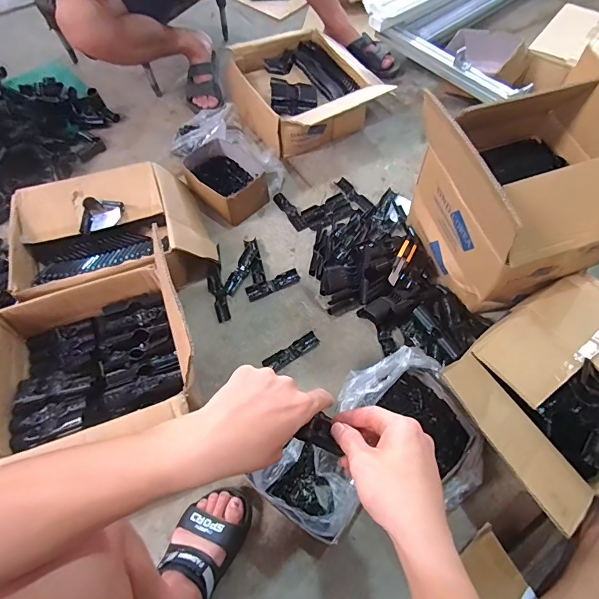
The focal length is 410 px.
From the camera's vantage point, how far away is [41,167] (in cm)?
110.4

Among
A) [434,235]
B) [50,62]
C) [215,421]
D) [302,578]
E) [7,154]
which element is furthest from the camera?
[50,62]

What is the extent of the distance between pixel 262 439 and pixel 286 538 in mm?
475

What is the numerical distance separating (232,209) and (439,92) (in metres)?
0.80

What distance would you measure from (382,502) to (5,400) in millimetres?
702

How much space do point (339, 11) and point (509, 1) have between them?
75.3 centimetres

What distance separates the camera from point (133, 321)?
823 mm

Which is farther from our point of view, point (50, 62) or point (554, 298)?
point (50, 62)

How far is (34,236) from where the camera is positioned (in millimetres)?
908

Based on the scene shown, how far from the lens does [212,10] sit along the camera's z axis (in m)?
1.53

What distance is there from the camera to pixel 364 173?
1130mm

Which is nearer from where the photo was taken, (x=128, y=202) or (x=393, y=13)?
(x=128, y=202)

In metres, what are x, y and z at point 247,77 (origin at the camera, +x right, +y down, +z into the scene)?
(-0.153, -0.654, 1.212)

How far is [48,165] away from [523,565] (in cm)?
137.8

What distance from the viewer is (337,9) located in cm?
123.7

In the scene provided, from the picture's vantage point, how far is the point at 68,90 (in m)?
1.24

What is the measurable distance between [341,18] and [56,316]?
117.5 centimetres

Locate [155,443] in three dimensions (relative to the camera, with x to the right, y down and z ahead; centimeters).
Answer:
(-11.3, 11.4, 32.6)

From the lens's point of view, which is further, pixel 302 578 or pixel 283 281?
pixel 283 281

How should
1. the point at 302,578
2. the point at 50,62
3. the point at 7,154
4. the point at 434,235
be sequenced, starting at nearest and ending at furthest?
1. the point at 302,578
2. the point at 434,235
3. the point at 7,154
4. the point at 50,62

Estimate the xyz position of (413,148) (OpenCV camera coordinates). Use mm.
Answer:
(320, -424, 1148)

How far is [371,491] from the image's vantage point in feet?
1.10

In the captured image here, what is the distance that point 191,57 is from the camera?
48.92 inches
